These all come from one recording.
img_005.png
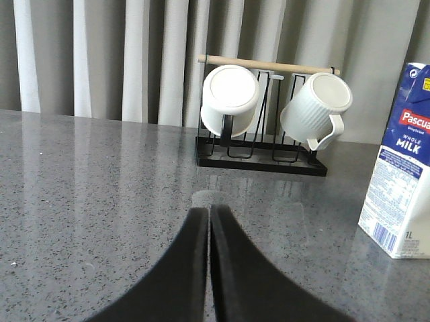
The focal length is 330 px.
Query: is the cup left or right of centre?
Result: right
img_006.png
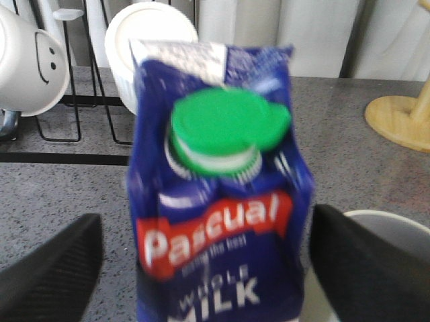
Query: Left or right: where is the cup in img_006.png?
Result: left
